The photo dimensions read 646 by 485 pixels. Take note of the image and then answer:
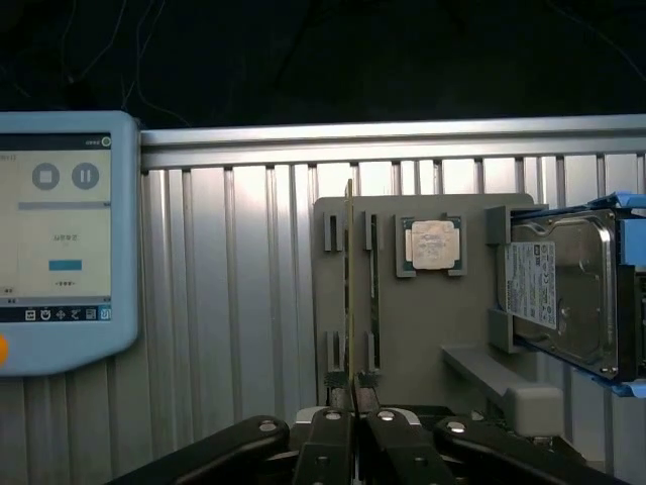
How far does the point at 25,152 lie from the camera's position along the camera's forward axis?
1.126 ft

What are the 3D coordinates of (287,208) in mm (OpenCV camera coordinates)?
(-33, -37, 378)

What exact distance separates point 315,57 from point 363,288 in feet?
3.333

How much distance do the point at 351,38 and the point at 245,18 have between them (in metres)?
0.328

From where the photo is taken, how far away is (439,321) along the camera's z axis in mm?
372

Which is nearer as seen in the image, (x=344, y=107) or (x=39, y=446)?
(x=39, y=446)

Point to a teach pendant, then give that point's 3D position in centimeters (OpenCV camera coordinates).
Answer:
(61, 244), at (-22.7, -0.3, 34.2)

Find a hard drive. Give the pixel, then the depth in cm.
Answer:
(560, 293), 26.9 cm

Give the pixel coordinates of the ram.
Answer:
[350,284]

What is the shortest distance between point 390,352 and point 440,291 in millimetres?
74

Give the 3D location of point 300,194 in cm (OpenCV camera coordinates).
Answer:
(-2.1, -5.0, 37.8)

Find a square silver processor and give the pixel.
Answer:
(433,246)

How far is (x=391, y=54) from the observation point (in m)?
1.187

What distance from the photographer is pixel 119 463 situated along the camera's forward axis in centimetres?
37.4

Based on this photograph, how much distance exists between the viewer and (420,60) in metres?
1.191

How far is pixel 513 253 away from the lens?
334 millimetres

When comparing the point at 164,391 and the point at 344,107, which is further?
the point at 344,107

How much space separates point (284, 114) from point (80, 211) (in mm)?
921

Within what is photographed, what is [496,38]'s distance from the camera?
120.8cm

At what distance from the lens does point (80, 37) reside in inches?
48.76

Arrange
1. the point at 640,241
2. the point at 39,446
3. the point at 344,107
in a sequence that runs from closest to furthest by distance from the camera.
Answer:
the point at 640,241 → the point at 39,446 → the point at 344,107
